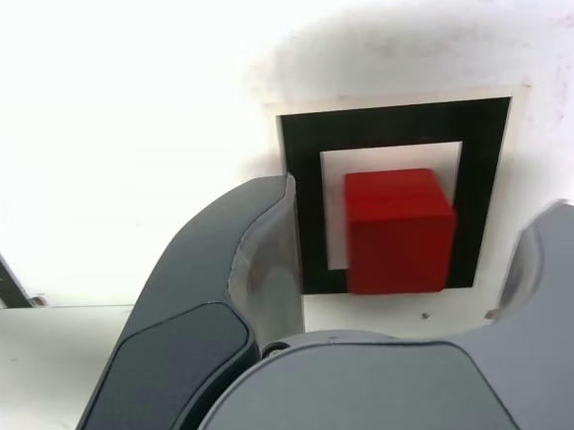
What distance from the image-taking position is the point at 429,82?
156 mm

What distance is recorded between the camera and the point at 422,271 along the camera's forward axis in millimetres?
160

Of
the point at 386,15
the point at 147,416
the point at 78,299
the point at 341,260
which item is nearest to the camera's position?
the point at 147,416

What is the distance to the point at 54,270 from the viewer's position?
22.4 centimetres

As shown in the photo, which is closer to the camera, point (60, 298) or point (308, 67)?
point (308, 67)

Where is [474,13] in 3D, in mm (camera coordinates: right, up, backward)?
(70, 75, -141)

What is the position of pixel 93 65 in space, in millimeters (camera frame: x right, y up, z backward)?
(-81, 63, -160)

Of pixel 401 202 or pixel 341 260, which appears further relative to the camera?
pixel 341 260

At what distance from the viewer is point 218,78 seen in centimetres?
16.0

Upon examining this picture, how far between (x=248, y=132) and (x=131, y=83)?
0.053m

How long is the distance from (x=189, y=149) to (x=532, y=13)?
14.8 cm

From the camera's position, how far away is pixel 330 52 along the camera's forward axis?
152mm

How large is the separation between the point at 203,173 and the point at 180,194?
0.68 inches

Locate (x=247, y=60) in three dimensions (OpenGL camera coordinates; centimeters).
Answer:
(-1.6, 6.3, -15.5)

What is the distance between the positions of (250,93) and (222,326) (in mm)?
116

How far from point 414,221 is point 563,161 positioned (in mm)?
83

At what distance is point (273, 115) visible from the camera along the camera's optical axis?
167 millimetres

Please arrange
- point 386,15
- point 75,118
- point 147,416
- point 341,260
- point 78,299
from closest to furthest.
point 147,416, point 386,15, point 75,118, point 341,260, point 78,299

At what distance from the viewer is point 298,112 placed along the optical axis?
0.166m

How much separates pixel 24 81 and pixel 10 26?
0.021m

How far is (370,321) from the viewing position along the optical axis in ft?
0.759

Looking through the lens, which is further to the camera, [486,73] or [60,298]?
[60,298]

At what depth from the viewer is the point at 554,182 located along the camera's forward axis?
17.6 cm
